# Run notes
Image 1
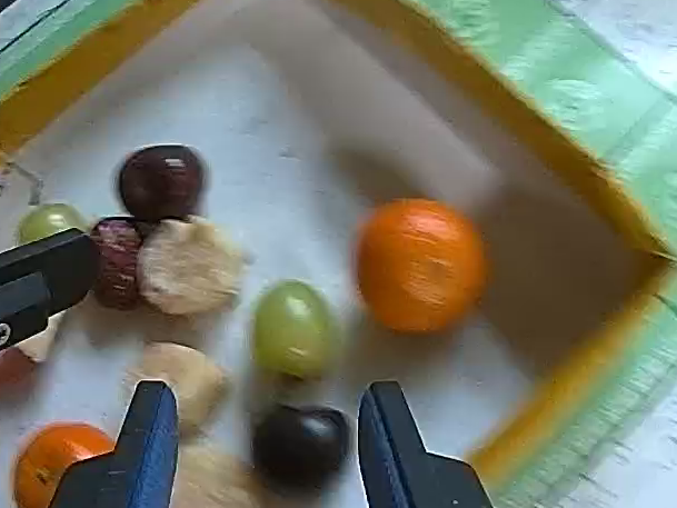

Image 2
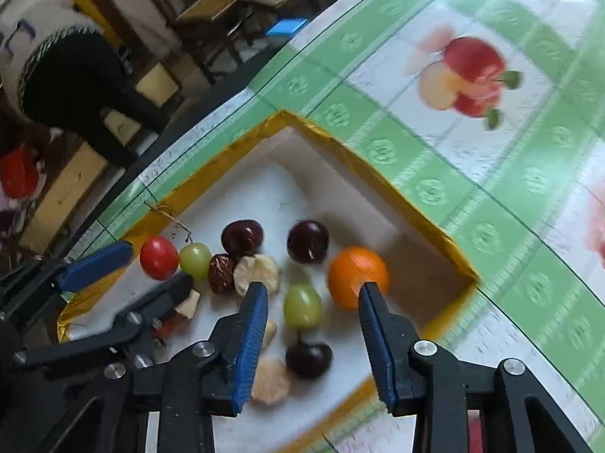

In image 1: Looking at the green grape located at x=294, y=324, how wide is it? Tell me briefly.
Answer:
Probably around 0.9 inches.
